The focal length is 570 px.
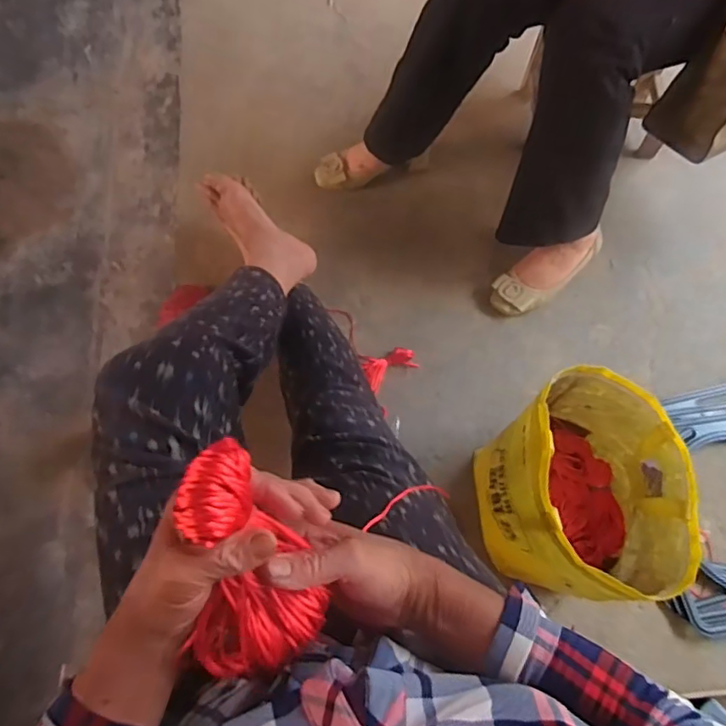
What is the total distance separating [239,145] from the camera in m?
1.183

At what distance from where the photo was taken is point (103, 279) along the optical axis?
110.1 cm

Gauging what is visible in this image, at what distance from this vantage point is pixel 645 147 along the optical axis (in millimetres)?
1176

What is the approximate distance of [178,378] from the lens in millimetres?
559

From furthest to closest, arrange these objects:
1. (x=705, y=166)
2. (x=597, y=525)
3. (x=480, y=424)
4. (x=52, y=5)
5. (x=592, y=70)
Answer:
(x=52, y=5), (x=705, y=166), (x=480, y=424), (x=597, y=525), (x=592, y=70)

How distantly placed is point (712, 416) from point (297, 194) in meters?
0.855

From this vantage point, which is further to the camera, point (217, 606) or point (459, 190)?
point (459, 190)

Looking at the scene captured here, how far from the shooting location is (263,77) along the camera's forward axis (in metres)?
1.287

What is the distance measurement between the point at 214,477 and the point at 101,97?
1.262 metres

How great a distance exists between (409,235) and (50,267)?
2.329 feet

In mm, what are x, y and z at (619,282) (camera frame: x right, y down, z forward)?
(488, -152, 1080)

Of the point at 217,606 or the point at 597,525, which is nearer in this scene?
the point at 217,606

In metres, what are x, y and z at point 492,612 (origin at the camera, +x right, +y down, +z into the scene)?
(0.090, 0.174, 0.397)

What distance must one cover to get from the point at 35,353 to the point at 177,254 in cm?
31.2

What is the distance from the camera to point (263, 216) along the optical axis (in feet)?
2.940

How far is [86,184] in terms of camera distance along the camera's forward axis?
1.208 m

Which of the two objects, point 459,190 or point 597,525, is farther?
point 459,190

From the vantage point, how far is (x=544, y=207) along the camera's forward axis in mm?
882

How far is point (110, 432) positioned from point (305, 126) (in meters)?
0.909

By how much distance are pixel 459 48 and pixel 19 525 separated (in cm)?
99.5

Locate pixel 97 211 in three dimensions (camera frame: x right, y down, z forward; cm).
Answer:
(-54.2, -31.0, 116.1)

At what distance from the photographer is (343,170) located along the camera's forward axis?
112.4cm

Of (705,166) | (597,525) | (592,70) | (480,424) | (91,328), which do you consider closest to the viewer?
(592,70)
